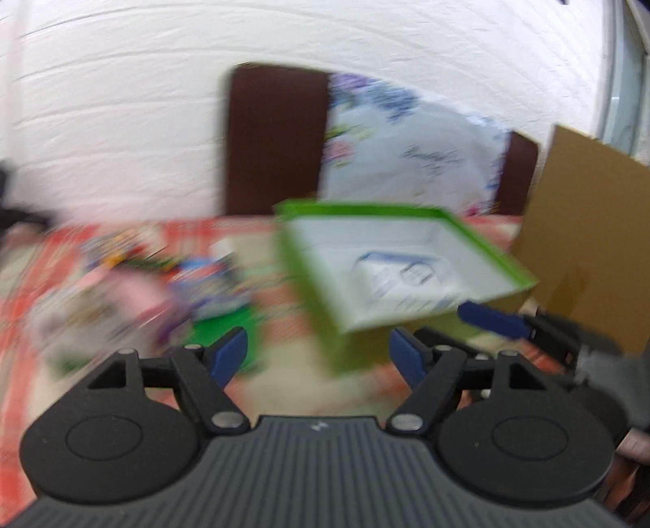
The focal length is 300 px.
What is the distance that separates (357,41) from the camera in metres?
0.409

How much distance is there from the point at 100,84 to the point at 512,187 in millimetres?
950

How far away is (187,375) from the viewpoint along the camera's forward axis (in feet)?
0.253

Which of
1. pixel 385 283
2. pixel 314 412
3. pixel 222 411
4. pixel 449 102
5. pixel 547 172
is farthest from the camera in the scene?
pixel 449 102

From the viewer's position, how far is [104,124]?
347 mm

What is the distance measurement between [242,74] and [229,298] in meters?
0.331

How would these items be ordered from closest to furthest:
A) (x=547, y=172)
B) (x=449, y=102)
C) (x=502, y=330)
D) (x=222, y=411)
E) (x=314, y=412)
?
(x=222, y=411) → (x=502, y=330) → (x=314, y=412) → (x=547, y=172) → (x=449, y=102)

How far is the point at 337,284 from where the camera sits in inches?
14.39

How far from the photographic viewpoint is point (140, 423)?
5.2cm

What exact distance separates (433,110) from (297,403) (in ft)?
1.797

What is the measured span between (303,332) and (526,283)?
287 millimetres

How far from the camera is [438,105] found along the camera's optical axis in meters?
0.499

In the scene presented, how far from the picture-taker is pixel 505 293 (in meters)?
0.282

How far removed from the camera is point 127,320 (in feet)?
0.752

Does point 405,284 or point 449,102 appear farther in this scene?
point 449,102

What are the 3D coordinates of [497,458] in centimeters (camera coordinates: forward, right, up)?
(4.3, 3.6, -3.9)

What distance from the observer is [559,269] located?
34.4cm

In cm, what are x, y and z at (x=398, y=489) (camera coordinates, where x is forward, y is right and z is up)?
(4.0, 1.4, -3.9)

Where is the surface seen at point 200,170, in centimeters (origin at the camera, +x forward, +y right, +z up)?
(45.0, -18.6, 14.8)

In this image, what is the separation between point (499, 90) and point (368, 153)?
0.415 meters

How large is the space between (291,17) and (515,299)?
50.8 cm

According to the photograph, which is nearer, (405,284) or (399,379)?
(399,379)
